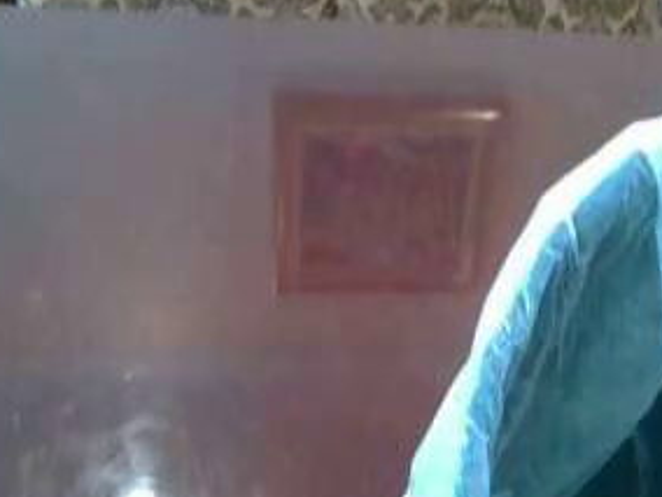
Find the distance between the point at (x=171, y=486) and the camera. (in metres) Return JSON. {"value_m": 0.508}
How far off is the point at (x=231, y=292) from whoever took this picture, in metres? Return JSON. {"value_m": 0.633}
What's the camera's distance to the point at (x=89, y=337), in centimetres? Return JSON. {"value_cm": 59.3}
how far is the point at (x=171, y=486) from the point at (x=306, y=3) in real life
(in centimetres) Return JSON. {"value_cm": 88.3}
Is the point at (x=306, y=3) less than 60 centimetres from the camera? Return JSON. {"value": false}
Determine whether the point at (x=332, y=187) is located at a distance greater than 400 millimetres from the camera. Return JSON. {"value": true}
